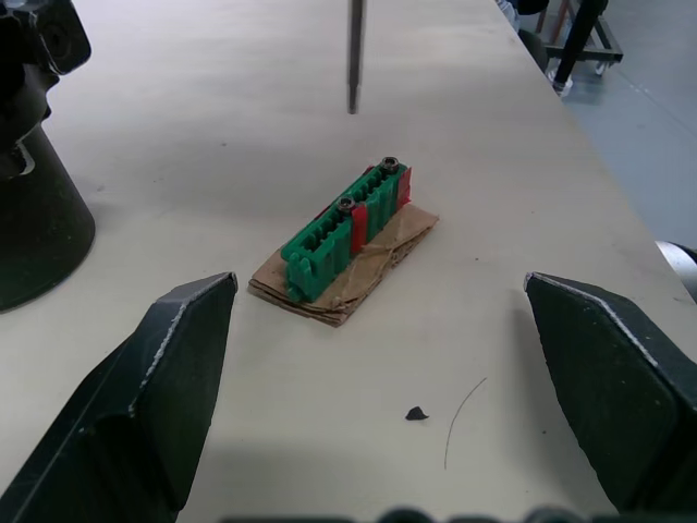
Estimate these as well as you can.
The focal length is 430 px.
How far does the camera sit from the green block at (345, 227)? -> Approximately 4.2 inches.
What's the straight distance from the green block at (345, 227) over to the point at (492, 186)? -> Approximately 2.5 inches.
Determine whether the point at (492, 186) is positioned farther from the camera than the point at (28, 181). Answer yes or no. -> Yes.
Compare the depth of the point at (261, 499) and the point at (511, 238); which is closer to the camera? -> The point at (261, 499).
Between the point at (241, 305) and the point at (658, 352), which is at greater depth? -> The point at (241, 305).
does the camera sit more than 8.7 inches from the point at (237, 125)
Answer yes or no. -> No.
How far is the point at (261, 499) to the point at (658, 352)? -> Approximately 2.8 inches.
